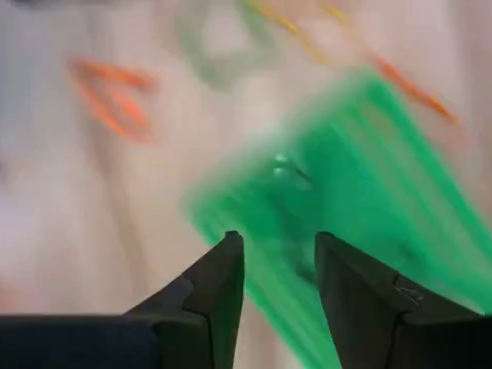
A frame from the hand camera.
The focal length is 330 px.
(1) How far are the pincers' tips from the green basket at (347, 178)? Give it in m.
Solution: 0.120
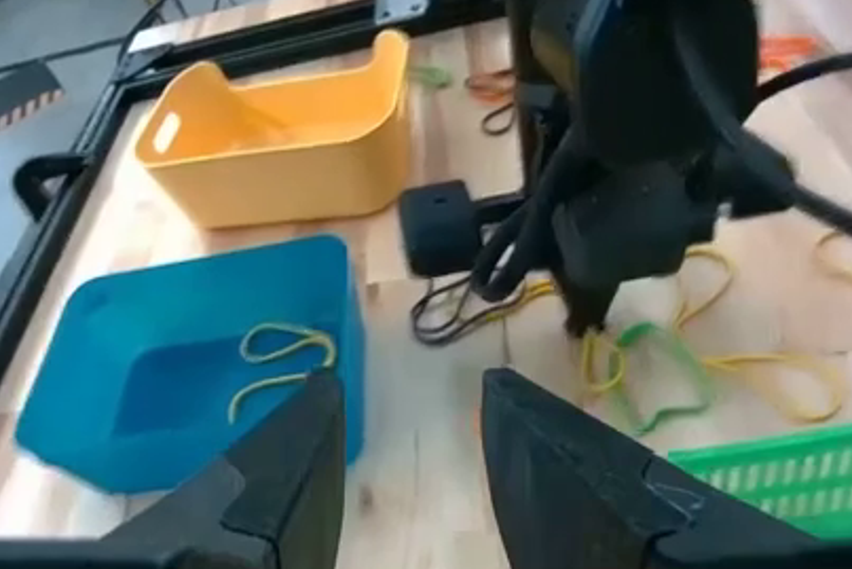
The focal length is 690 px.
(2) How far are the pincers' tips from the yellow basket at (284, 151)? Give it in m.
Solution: 0.368
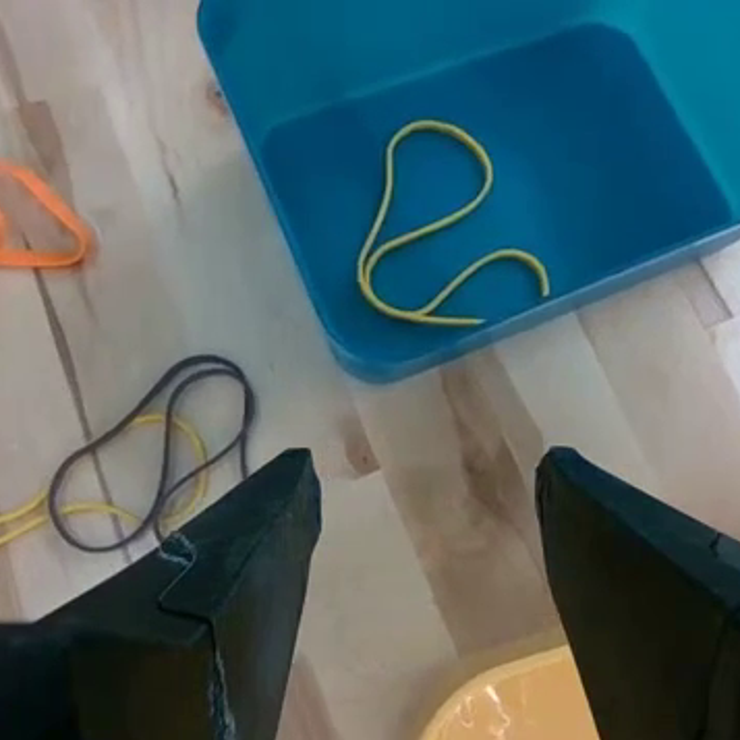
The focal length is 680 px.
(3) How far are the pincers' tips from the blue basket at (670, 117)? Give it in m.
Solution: 0.226
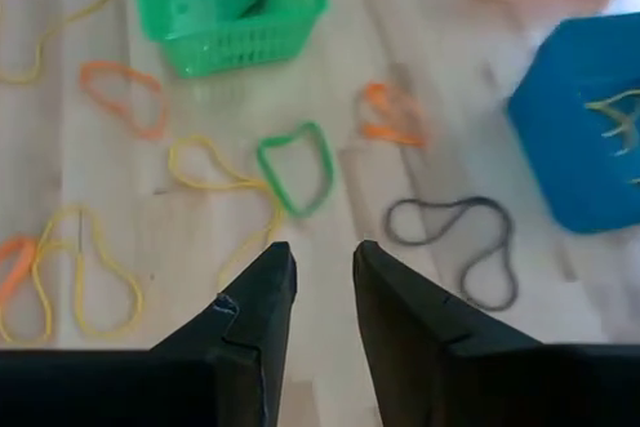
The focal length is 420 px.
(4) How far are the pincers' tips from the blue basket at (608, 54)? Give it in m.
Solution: 0.295
